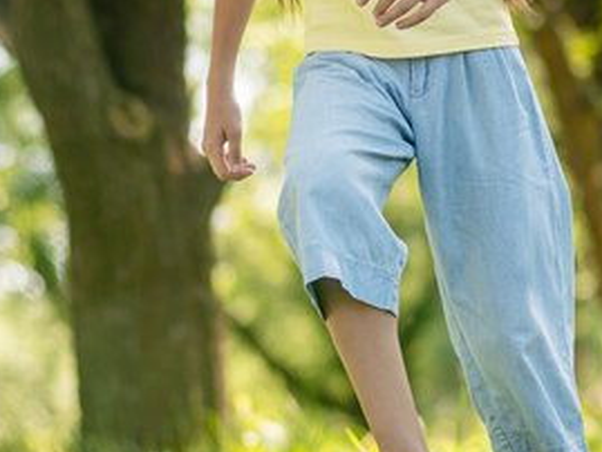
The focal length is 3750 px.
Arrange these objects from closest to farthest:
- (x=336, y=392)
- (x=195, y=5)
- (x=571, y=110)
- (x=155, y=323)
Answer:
(x=155, y=323) → (x=571, y=110) → (x=195, y=5) → (x=336, y=392)

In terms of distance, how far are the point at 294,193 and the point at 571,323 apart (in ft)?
2.70

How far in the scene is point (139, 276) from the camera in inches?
528

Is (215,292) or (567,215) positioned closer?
(567,215)

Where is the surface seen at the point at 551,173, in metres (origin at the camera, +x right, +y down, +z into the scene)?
(0.45, -0.10, 6.81)

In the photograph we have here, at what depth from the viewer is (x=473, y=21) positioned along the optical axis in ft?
22.2

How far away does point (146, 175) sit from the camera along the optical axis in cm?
1333

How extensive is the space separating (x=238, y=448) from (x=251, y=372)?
176 feet

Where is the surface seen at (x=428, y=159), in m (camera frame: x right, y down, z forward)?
(0.23, -0.12, 6.68)

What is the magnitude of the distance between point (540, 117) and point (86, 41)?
639 cm

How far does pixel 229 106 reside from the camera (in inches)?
281

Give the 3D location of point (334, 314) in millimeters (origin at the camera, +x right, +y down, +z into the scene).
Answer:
(57, 150, 6362)

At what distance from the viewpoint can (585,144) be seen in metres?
18.5

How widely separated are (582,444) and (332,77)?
32.0 inches

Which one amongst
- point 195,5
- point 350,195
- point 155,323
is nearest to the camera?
point 350,195

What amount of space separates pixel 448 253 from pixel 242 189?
39205mm

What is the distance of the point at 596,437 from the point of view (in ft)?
48.1

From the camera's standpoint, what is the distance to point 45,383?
171ft

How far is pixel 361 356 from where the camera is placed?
637cm

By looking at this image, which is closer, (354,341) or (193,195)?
(354,341)

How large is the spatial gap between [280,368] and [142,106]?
95.7ft

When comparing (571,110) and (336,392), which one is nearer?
(571,110)

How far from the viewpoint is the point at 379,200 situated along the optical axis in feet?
21.1
